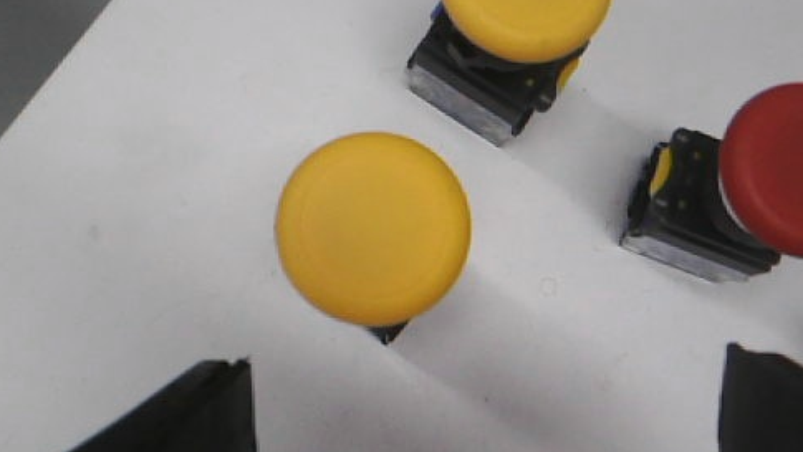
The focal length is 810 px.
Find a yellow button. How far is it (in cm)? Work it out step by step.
Position in the image: (373, 221)
Edges: (277, 229), (469, 229)
Size in pixels = 469 − 277 = 192 px
True size ≈ 3.7 cm
Distance = focal length × true size / size in pixels = 810 × 3.7 / 192 = 15.6 cm
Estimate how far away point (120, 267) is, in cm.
22.1
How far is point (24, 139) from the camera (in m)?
0.22
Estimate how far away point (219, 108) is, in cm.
23.2
